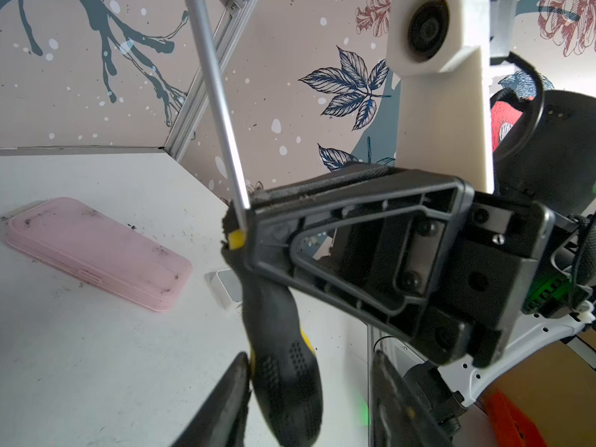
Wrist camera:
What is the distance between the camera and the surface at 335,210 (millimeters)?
The camera is 86 millimeters from the surface at 335,210.
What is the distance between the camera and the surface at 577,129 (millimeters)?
The camera is 128 millimeters from the surface at 577,129.
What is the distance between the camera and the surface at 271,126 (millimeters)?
The camera is 675 millimeters from the surface at 271,126.
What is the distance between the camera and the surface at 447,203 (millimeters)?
The camera is 94 millimeters from the surface at 447,203.
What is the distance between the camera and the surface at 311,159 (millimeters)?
The camera is 666 millimeters from the surface at 311,159.
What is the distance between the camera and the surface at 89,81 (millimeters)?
The camera is 479 millimeters from the surface at 89,81.
